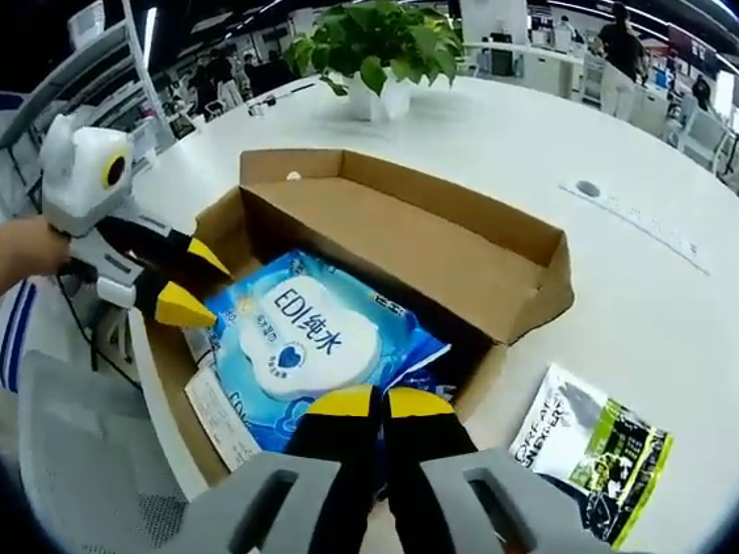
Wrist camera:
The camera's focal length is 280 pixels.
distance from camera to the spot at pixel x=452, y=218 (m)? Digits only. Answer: 0.275
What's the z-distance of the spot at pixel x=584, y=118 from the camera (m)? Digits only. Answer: 0.466
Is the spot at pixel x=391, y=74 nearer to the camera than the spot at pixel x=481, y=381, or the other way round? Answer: spot at pixel x=481, y=381
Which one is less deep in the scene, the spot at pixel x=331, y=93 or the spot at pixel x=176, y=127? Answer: spot at pixel x=331, y=93
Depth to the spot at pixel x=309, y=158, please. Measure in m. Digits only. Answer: 0.324
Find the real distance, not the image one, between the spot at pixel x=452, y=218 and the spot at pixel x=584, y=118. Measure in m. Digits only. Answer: 0.616
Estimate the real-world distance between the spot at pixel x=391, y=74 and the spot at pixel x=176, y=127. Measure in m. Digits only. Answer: 5.280
